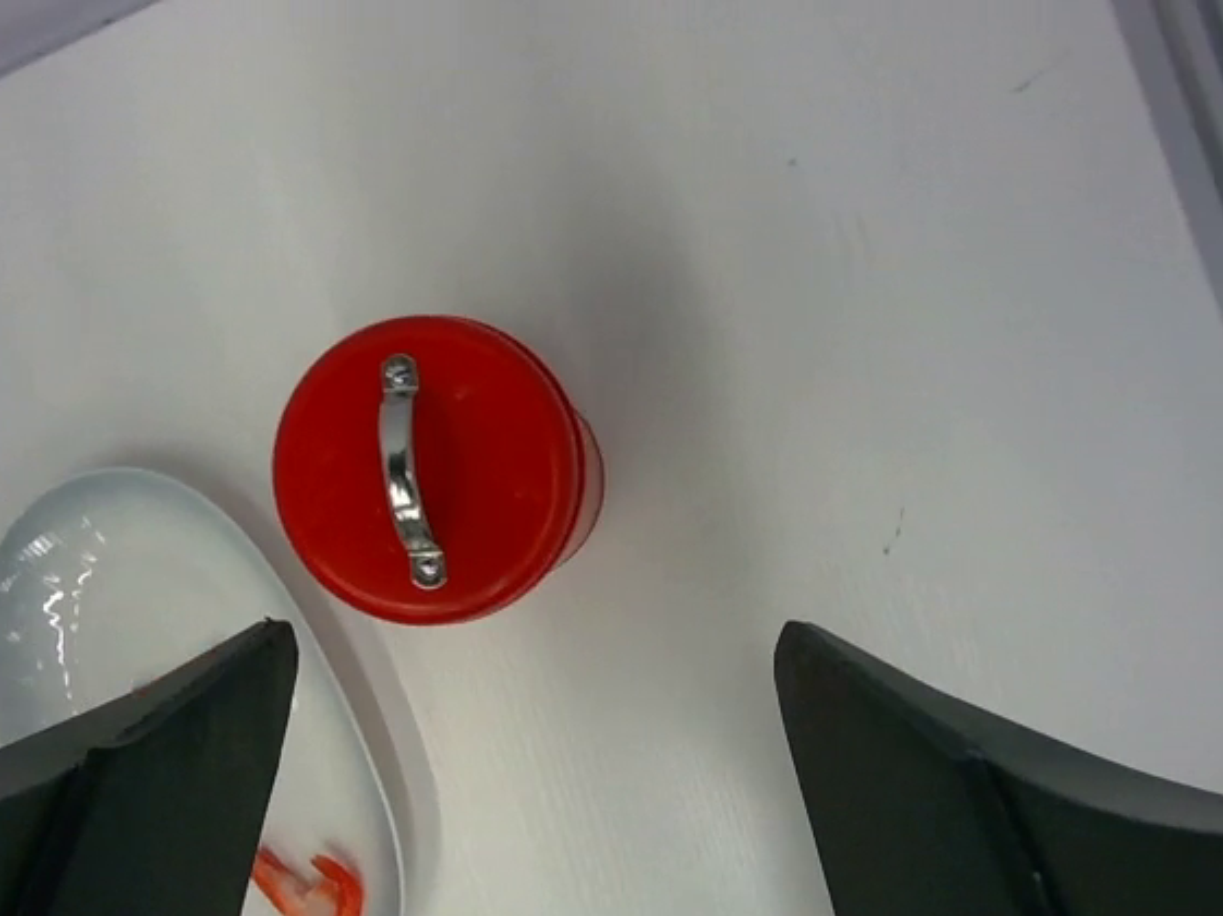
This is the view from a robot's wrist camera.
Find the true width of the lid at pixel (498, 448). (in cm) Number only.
10.7
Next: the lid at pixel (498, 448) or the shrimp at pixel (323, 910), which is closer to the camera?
lid
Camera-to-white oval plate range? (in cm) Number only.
46.6
